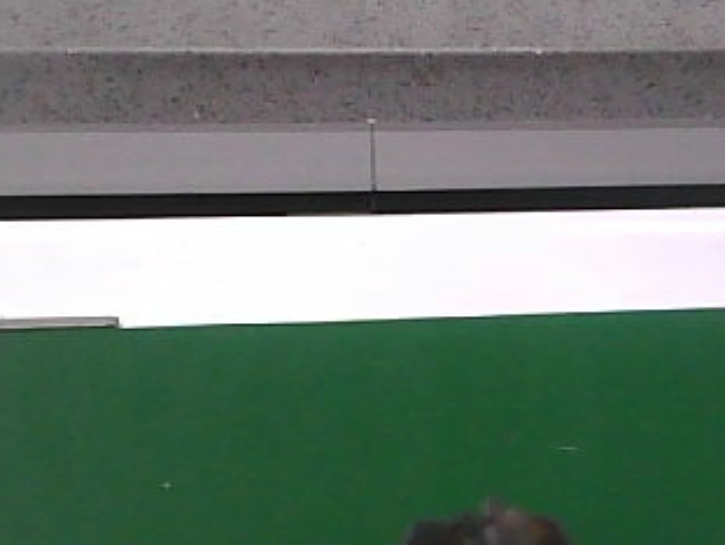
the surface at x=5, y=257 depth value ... 587 millimetres
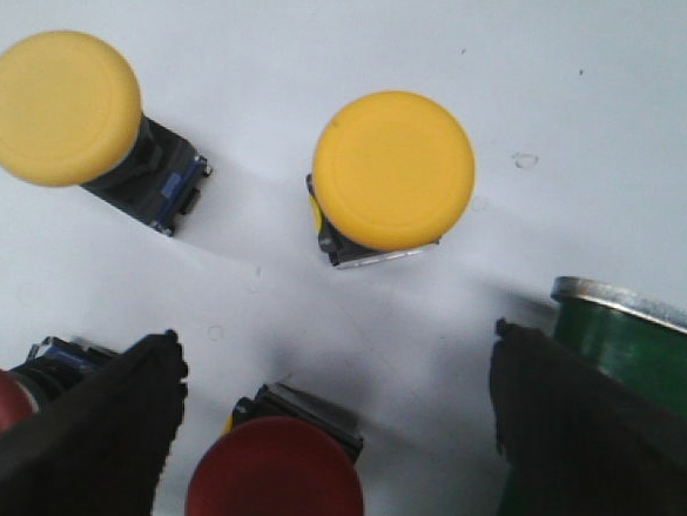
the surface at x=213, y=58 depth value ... 214 millimetres
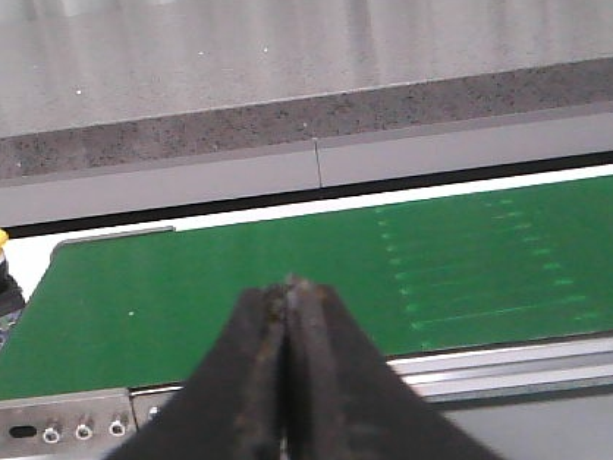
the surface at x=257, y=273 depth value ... 396 millimetres
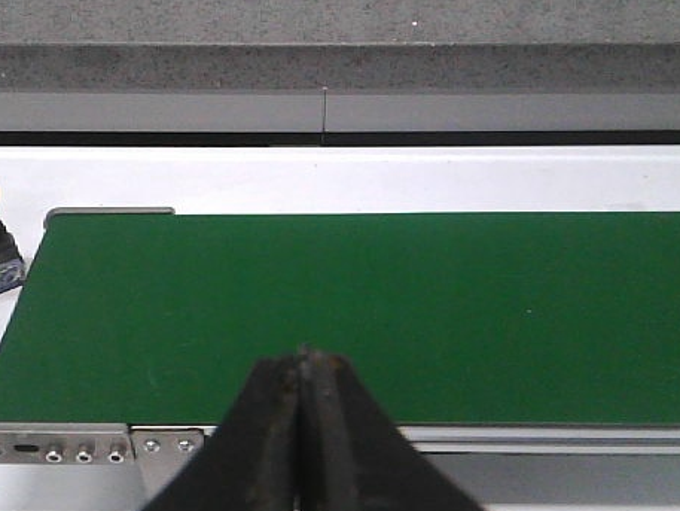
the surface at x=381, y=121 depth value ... 608 millimetres
